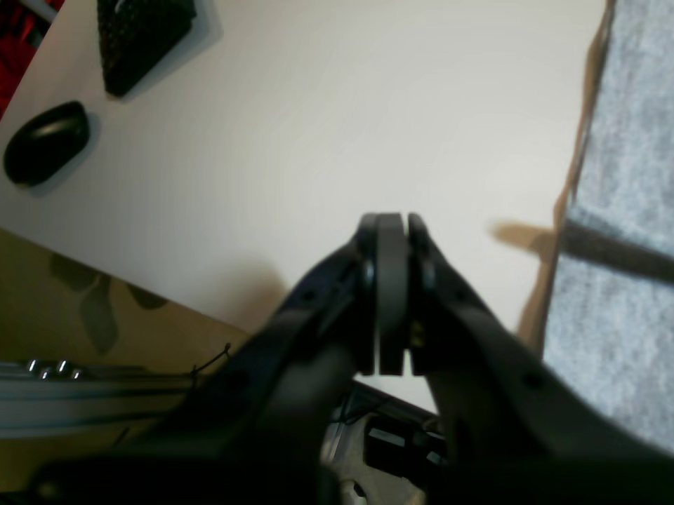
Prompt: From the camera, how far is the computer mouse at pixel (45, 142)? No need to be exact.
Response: The camera is 41 cm from the computer mouse at pixel (45, 142).

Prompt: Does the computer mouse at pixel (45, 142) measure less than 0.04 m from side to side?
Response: no

